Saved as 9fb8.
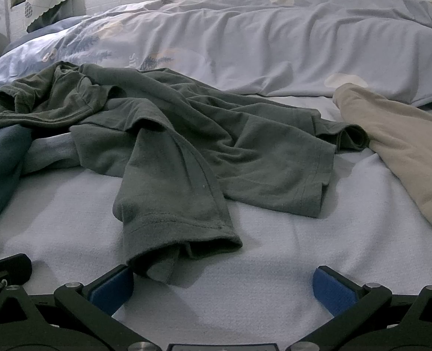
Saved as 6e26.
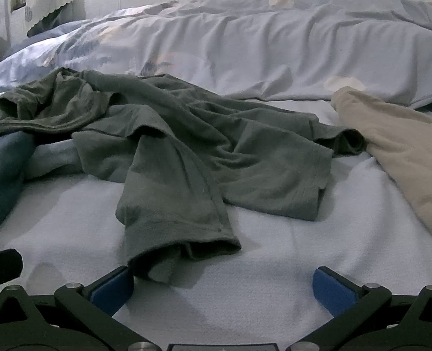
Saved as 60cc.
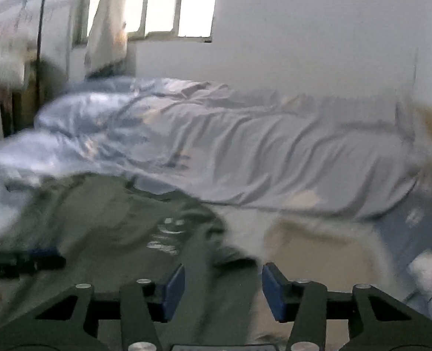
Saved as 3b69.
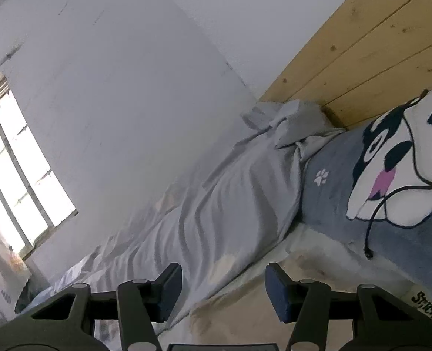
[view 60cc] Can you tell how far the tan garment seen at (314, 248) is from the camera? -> The tan garment seen at (314, 248) has a depth from the camera of 604 mm.
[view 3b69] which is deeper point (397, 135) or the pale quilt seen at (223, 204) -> Ranking point (397, 135) and the pale quilt seen at (223, 204) by depth, the farther comes out as the pale quilt seen at (223, 204).
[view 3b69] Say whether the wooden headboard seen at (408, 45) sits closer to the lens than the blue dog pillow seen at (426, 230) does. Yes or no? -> No
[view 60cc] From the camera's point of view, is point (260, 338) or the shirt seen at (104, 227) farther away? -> Of the shirt seen at (104, 227) and point (260, 338), the one farther from the camera is the shirt seen at (104, 227).
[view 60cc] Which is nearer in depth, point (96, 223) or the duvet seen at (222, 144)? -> Comparing how far point (96, 223) and the duvet seen at (222, 144) are from the camera, the nearer is point (96, 223).
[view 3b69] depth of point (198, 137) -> Relative to the camera, point (198, 137) sits at a depth of 1438 mm.
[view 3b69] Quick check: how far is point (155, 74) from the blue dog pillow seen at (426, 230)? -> The straight-line distance between point (155, 74) and the blue dog pillow seen at (426, 230) is 1481 mm.
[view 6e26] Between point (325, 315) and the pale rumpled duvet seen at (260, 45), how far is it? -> Going straight from the pale rumpled duvet seen at (260, 45) to point (325, 315) covers 667 mm.
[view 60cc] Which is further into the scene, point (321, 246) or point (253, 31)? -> Of point (321, 246) and point (253, 31), the one with the larger depth is point (253, 31).
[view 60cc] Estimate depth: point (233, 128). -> The distance from the camera to point (233, 128) is 1038 mm.
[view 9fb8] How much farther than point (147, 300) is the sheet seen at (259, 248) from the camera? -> The depth gap between point (147, 300) and the farther sheet seen at (259, 248) is 26 mm.
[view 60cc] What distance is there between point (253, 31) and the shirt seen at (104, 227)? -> Between point (253, 31) and the shirt seen at (104, 227), the distance is 1240 mm.
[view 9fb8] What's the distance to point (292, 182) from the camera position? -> Measured from the camera, point (292, 182) is 207 mm away.
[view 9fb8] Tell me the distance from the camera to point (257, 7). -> Point (257, 7) appears at a camera distance of 790 mm.
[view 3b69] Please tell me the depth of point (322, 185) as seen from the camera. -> The estimated depth of point (322, 185) from the camera is 608 mm.
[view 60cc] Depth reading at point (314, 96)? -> In camera coordinates, point (314, 96) has a depth of 1239 mm.
